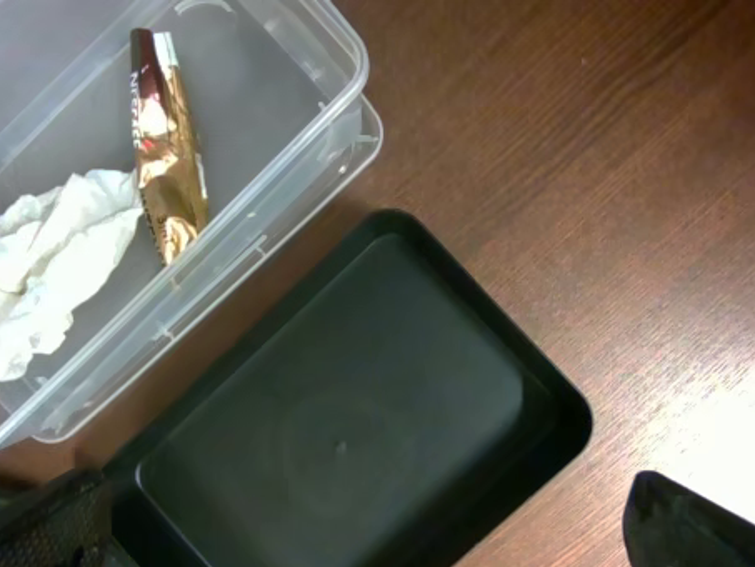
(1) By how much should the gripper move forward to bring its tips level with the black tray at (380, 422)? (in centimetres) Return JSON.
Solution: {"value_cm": 22}
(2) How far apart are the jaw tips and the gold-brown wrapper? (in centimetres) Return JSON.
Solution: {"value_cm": 29}
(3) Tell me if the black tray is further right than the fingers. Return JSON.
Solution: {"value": true}
